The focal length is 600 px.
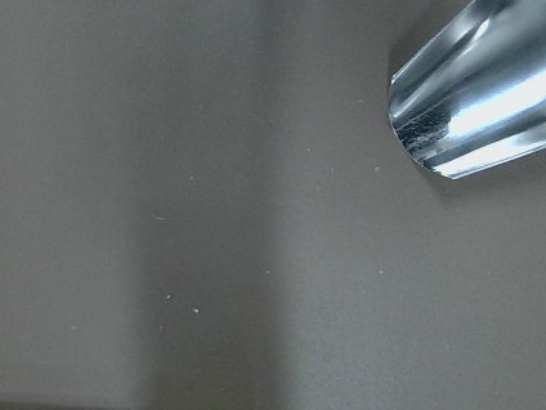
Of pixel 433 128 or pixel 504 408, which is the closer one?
pixel 433 128

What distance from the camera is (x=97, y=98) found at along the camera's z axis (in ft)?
1.245

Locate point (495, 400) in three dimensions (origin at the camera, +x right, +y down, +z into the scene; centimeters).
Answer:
(13.8, 12.2, 36.8)

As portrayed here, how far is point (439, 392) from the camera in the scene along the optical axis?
372 mm

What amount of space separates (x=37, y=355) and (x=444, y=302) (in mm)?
262

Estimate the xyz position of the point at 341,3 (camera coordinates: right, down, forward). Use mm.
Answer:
(42, -123, 358)

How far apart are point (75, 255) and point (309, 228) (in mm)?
151

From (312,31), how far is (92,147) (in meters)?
0.156

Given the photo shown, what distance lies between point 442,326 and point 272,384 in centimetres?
11.3

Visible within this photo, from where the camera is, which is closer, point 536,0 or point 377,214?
point 536,0

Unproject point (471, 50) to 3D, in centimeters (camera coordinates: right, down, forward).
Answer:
(11.2, -8.7, 32.7)

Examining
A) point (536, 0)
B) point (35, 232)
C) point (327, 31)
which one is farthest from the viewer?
point (35, 232)

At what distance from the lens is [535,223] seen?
0.356 m

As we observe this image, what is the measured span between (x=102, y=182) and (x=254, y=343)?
140 millimetres

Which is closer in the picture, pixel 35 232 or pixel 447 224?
pixel 447 224

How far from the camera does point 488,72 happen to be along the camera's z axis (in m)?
0.327

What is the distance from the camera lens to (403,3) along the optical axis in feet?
1.161

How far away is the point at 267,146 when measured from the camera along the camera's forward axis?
14.58 inches

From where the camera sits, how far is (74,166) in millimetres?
385

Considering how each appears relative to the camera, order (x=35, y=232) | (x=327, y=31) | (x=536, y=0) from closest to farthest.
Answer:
(x=536, y=0)
(x=327, y=31)
(x=35, y=232)

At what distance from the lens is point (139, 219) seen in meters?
0.383

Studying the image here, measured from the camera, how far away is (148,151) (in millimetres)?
379

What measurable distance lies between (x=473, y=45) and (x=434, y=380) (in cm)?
20.5
